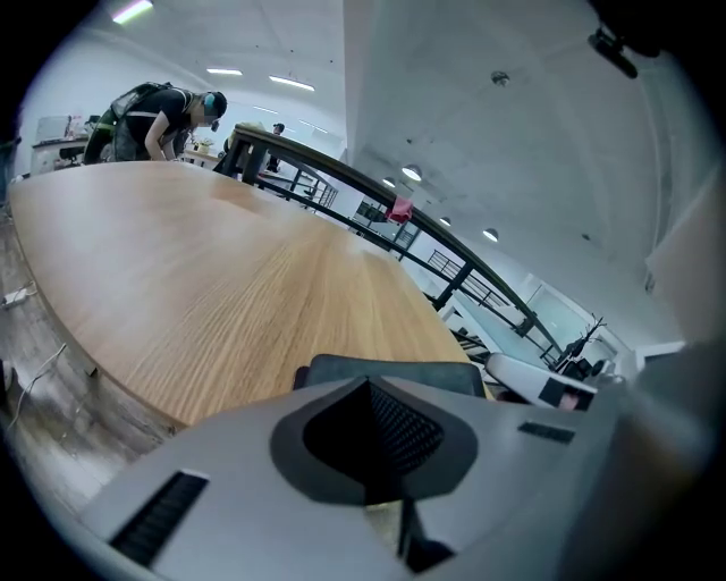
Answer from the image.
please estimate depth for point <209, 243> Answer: 183 millimetres.
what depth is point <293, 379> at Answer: 116 millimetres.
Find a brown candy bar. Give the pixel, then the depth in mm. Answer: Not in the image.
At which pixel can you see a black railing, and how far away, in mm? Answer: <373, 195>, 784 millimetres
